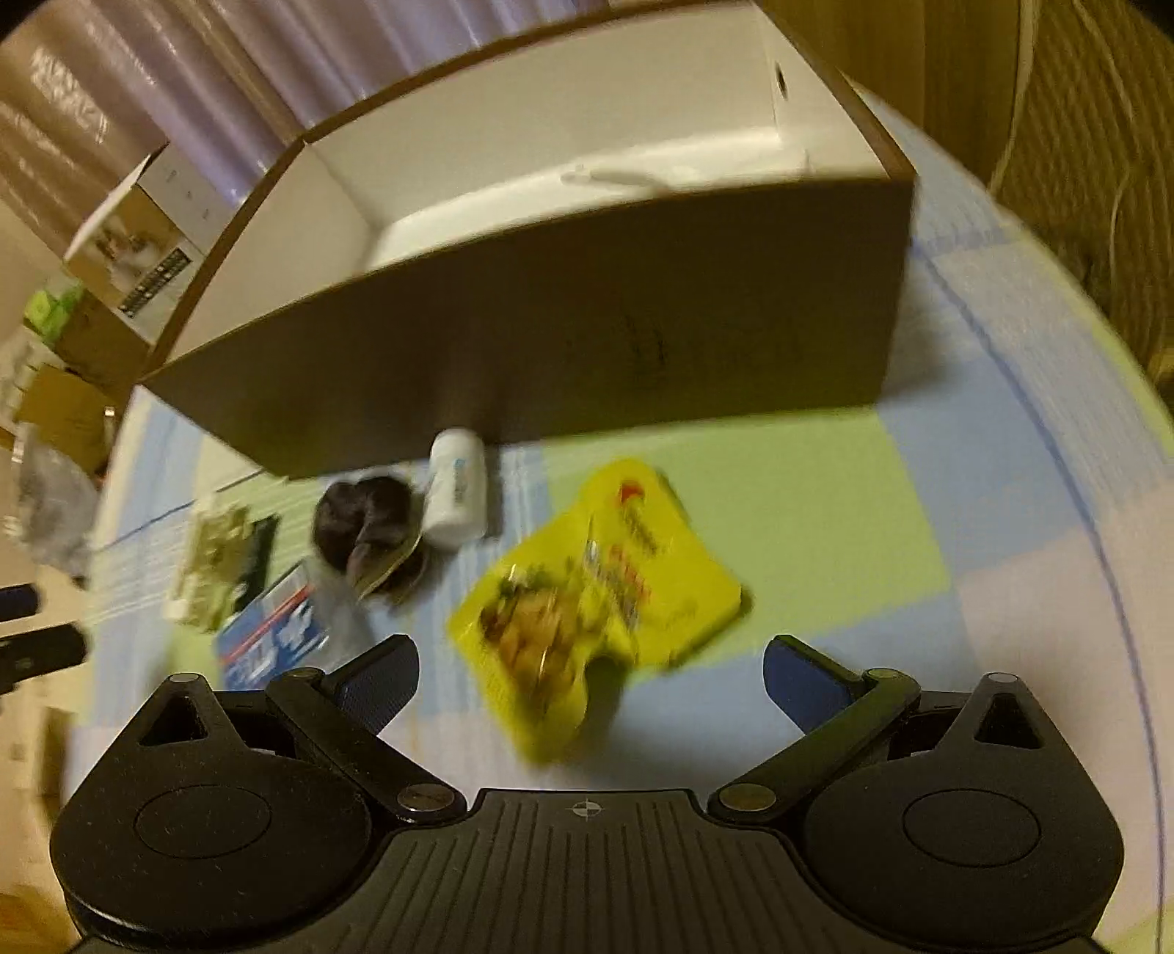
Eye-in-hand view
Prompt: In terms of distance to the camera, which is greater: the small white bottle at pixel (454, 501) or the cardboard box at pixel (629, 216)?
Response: The small white bottle

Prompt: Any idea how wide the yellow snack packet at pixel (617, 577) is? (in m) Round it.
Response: Roughly 0.06 meters

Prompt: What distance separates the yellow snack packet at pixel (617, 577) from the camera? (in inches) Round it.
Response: Roughly 8 inches

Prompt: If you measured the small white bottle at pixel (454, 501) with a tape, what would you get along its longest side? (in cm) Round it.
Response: Roughly 5 centimeters

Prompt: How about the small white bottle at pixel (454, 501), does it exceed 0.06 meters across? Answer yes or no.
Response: No

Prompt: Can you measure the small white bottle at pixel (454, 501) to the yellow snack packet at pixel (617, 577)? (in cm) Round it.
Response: Roughly 8 centimeters

